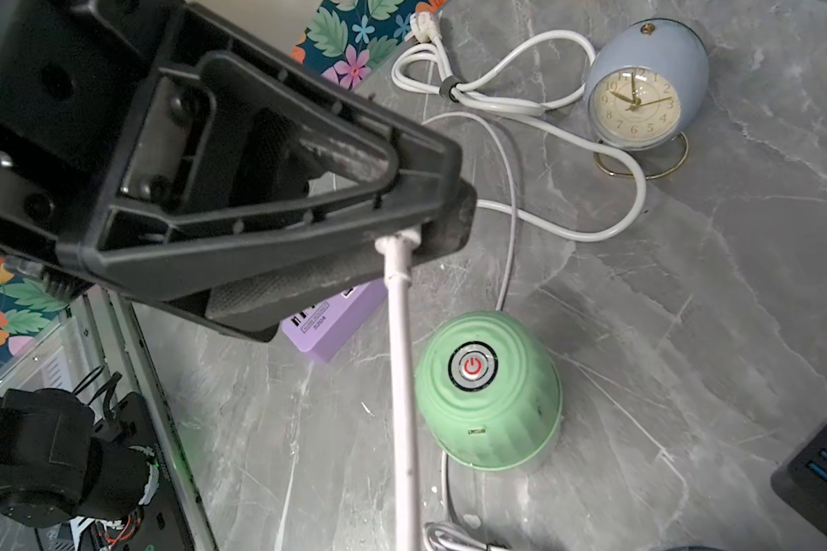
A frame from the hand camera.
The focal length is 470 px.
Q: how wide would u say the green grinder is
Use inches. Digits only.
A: 3.1
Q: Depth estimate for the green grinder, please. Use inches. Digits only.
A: 10.5
